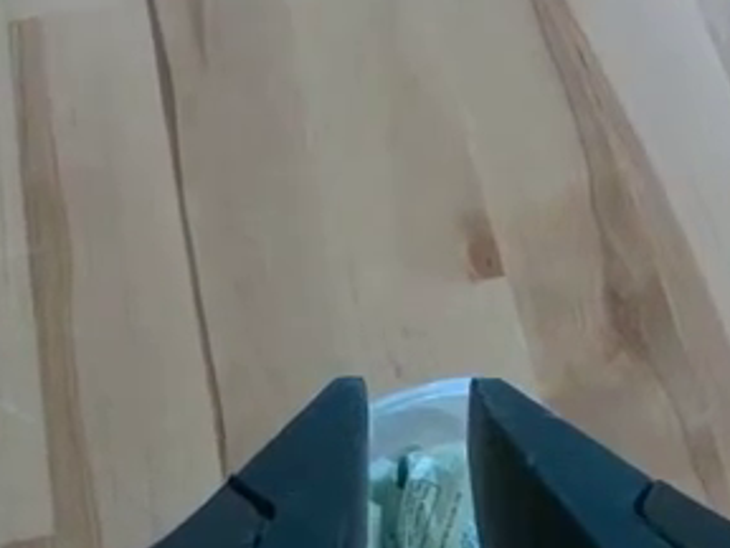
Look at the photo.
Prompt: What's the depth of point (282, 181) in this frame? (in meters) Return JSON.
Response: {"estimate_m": 0.242}

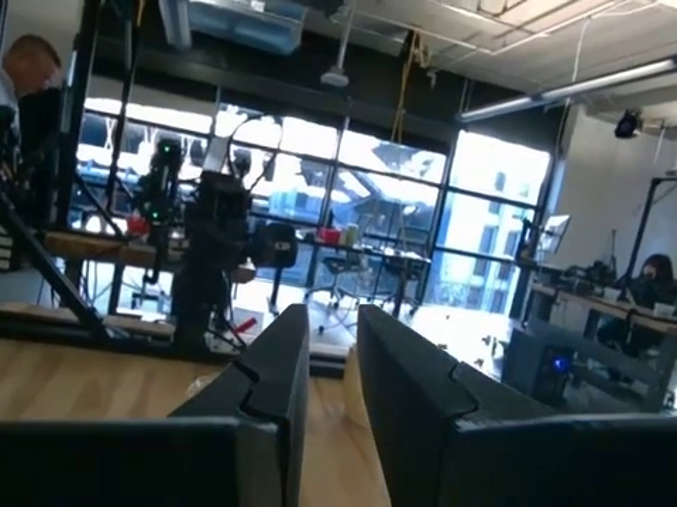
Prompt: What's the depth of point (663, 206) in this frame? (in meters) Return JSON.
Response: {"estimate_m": 4.152}

